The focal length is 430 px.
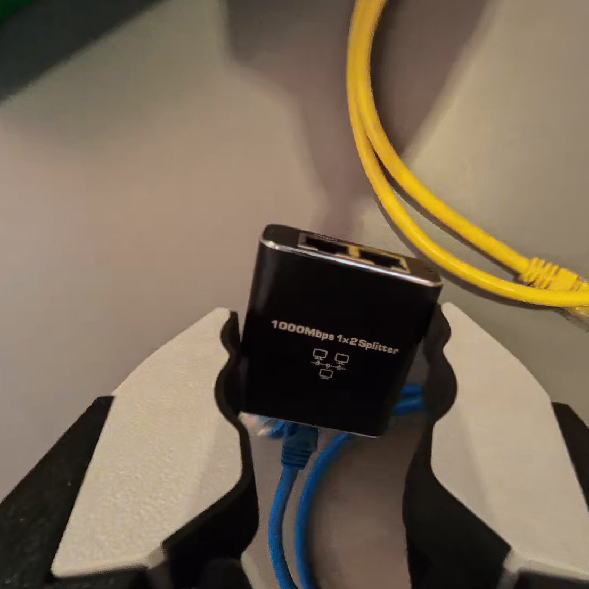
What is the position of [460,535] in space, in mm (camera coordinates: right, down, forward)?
(26, 38, 60)

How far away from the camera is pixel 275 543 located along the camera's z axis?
0.619 ft

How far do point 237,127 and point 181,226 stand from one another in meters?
0.048

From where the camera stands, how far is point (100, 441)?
8.1cm

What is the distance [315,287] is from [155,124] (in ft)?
0.393

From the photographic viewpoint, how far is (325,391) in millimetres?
127

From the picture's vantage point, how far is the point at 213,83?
188 millimetres

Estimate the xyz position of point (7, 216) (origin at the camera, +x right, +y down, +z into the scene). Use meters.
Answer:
(-0.126, -0.033, 0.213)

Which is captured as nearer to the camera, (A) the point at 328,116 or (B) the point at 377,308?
(B) the point at 377,308

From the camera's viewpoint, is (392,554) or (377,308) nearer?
(377,308)

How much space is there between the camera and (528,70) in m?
0.162

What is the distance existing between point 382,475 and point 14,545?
0.158 m

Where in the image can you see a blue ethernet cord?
(277, 520)

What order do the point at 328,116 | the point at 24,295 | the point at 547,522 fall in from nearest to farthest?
the point at 547,522
the point at 328,116
the point at 24,295

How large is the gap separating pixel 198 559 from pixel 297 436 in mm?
92

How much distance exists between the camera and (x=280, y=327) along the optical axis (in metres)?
0.122

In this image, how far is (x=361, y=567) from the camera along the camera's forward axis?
0.196 meters

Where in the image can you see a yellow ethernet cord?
(437,237)

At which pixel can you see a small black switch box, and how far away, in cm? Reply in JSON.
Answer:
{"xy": [337, 326], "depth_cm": 12.0}

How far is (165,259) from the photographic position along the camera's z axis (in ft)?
0.657
